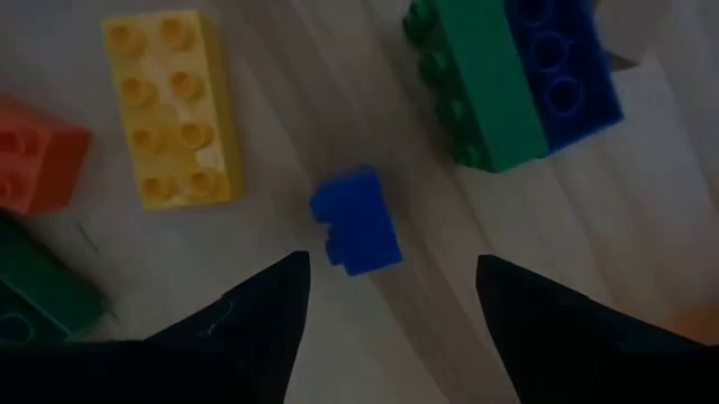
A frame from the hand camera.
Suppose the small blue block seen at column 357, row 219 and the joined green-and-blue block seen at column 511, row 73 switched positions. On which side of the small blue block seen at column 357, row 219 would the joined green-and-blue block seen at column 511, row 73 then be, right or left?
left
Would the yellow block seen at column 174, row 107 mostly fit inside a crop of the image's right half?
no
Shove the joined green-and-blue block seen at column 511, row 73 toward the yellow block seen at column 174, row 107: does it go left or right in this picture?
left
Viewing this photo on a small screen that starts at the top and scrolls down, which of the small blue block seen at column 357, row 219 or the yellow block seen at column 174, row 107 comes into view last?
the small blue block
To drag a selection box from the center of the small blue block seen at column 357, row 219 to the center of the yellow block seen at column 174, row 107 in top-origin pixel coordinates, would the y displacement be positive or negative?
negative
